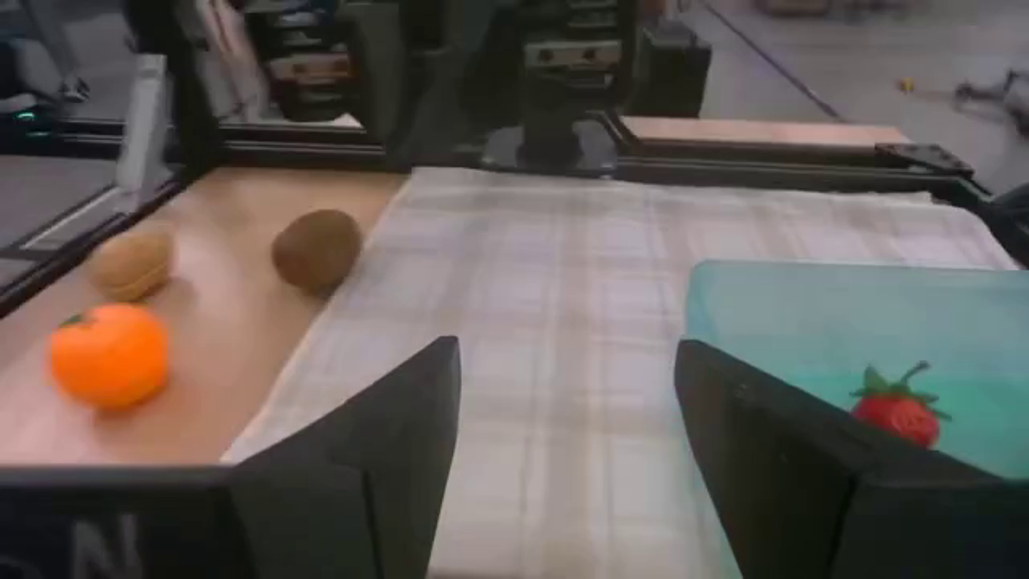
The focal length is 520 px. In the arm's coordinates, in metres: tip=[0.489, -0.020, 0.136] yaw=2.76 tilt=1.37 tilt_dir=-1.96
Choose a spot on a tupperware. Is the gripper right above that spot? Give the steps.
Tupperware: pixel (852, 344)
Going straight down, the gripper lands: below the picture
Error right in the picture: about 0.179 m
Error up in the picture: about 0.142 m
Picture right, in the arm's axes = (cos(yaw), sin(yaw)) = (cos(2.76), sin(2.76)) = (-0.928, 0.372)
Picture up, in the arm's axes = (-sin(yaw), cos(yaw)) = (-0.372, -0.928)
Move = error right * picture right + error up * picture up = 0.179 * (-0.928, 0.372) + 0.142 * (-0.372, -0.928) = (-0.219, -0.065) m
Goal = tip + move = (0.489, -0.020) + (-0.219, -0.065) = (0.270, -0.085) m
Length of the move = sqrt((-0.219)^2 + (-0.065)^2) = 0.228 m
Lined up (within 0.02 m)? 0.228 >= 0.02, so no
